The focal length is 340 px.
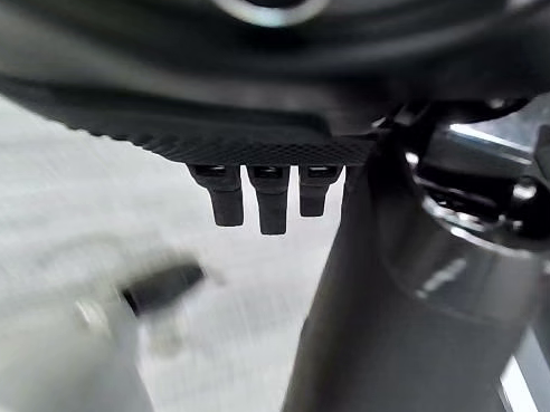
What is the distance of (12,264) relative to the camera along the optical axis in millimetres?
568

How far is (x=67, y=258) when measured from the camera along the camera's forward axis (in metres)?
0.584

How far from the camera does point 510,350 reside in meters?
0.055

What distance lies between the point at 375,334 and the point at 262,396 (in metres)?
0.613

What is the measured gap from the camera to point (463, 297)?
0.166 ft

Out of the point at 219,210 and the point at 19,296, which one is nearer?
the point at 219,210

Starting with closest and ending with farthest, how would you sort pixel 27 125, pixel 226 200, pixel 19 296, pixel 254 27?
1. pixel 254 27
2. pixel 226 200
3. pixel 19 296
4. pixel 27 125

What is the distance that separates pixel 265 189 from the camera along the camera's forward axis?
0.157 m

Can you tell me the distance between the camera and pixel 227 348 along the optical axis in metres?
0.601

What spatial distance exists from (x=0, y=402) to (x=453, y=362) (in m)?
0.303

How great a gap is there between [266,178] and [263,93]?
91 mm

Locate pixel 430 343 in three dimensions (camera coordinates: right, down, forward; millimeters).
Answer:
(27, 24, 56)

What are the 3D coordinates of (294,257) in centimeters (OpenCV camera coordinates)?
(4.0, 10.1, 66.9)

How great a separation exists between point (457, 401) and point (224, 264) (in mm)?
589

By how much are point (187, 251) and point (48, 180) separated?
9.67 inches

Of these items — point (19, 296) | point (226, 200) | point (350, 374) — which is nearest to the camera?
point (350, 374)

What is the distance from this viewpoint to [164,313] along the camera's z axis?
593 millimetres

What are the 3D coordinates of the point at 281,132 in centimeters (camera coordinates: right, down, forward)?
(0.1, -1.5, 6.7)

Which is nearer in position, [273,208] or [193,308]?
[273,208]

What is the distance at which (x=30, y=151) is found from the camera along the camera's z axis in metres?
0.612

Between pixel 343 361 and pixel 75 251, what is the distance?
614mm

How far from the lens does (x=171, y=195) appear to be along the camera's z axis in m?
0.642

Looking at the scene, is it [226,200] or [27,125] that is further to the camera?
[27,125]
